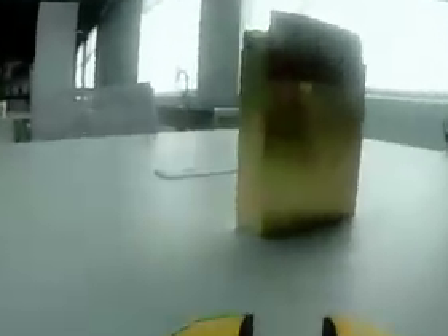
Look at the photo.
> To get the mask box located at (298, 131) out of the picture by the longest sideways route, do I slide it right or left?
left
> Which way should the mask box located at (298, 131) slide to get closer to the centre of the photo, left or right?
left
